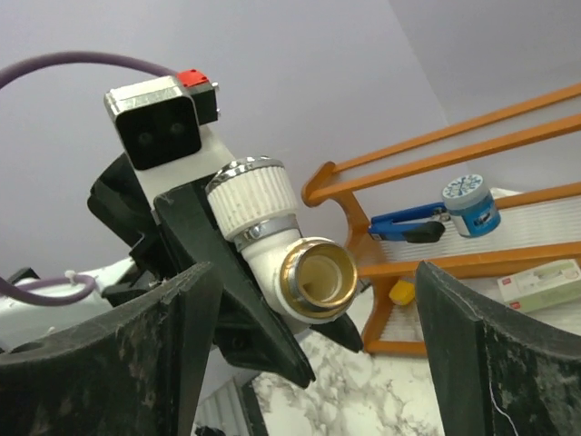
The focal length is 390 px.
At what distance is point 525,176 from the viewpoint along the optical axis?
0.693 meters

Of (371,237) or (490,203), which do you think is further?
(371,237)

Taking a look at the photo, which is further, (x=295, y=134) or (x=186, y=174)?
(x=295, y=134)

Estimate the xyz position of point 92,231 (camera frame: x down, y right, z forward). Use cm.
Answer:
(2.3, -34.2, 71.8)

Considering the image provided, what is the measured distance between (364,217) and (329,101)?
263 mm

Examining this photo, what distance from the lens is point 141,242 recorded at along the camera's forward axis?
1.029 feet

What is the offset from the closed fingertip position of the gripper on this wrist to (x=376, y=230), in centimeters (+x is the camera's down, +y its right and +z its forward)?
(0.1, 13.9, 52.1)

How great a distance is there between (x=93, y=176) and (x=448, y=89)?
2.364 feet

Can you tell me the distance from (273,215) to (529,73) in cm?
66.3

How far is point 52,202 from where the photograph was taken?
69.6 centimetres

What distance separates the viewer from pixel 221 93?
751 millimetres

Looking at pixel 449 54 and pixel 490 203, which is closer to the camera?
pixel 490 203

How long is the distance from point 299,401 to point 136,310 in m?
0.674

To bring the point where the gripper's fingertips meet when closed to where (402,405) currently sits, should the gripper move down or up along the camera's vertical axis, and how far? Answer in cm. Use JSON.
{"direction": "down", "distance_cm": 25.9}

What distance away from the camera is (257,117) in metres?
0.779

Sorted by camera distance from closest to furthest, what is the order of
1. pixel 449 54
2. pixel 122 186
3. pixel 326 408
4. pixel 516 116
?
1. pixel 122 186
2. pixel 516 116
3. pixel 326 408
4. pixel 449 54

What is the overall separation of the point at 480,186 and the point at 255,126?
443 millimetres

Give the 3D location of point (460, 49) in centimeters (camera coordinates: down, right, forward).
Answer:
(-32.5, 32.8, 72.8)

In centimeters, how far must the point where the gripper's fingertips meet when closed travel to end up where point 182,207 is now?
9.4

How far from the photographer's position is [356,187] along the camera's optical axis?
1.863 feet

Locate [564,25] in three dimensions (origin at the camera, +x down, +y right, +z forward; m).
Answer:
(-0.279, 0.396, 0.529)

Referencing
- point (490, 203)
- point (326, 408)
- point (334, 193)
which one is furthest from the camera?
point (326, 408)

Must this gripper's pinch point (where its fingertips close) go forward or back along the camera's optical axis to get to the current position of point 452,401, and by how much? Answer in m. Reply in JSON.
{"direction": "back", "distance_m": 0.050}

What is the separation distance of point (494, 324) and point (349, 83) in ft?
2.637

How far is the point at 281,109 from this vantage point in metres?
0.789

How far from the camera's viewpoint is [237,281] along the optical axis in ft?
0.628

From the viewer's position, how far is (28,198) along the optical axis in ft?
2.251
